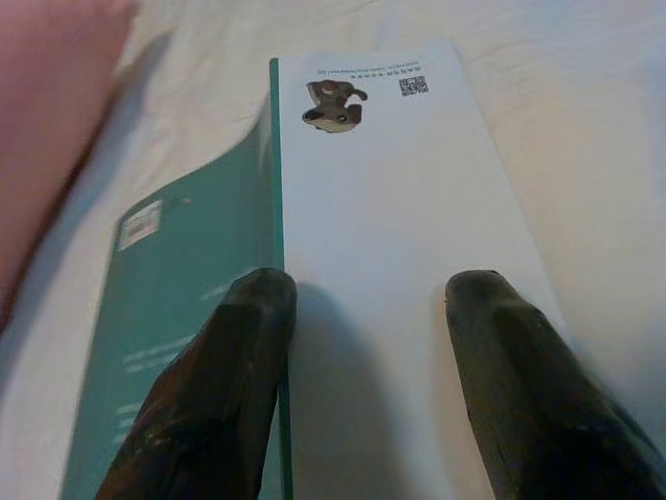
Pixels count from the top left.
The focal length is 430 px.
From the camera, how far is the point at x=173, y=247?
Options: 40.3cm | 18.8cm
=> 18.8cm
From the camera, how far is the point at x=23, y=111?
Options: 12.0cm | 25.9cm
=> 25.9cm
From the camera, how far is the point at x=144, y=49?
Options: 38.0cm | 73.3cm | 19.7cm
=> 38.0cm
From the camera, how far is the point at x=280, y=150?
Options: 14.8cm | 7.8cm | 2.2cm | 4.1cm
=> 14.8cm
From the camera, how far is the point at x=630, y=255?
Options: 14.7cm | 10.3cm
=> 10.3cm
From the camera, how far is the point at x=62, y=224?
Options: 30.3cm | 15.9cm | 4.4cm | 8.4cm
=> 30.3cm
